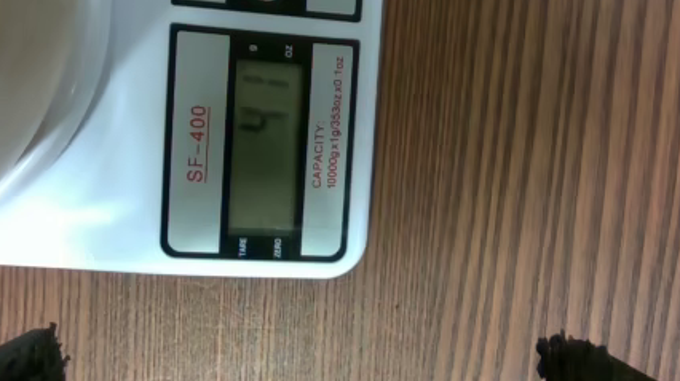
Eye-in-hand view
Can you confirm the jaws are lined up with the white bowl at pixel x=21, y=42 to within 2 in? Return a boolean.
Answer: False
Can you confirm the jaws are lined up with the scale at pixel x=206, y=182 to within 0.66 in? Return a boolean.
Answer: False
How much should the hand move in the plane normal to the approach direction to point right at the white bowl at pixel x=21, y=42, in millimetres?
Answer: Shift 45 mm to the left and 56 mm up.
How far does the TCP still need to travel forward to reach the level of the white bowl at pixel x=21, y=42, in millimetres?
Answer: 11 mm from the fingertips.
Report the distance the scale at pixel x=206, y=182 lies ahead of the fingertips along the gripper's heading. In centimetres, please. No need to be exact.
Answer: About 7 cm along the axis.
